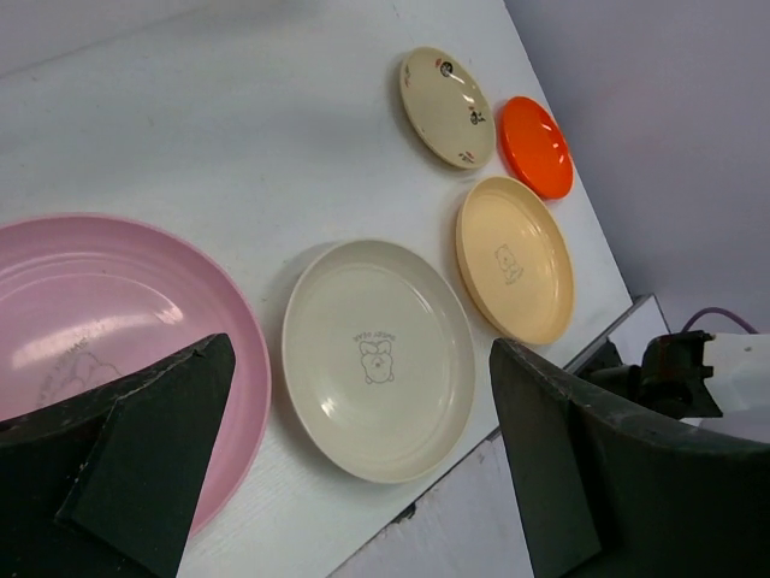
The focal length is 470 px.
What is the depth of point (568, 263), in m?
0.587
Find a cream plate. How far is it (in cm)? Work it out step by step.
Location: (378, 346)
Opposite edges: (378, 241), (378, 481)
Size in the image = 481 - 241 = 240 px
Real size ≈ 19.4 cm
Distance = focal length · real size / size in the image = 470 · 19.4 / 240 = 38.0 cm
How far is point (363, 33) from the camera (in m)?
0.502
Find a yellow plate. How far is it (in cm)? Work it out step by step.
Location: (511, 247)
Opposite edges: (487, 180), (541, 343)
Size in the image = √((541 - 487)² + (343 - 180)²) = 172 px
Real size ≈ 19.5 cm
Distance = focal length · real size / size in the image = 470 · 19.5 / 172 = 53.3 cm
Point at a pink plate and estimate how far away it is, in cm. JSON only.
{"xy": [105, 294], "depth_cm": 29.1}
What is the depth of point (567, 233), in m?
0.662
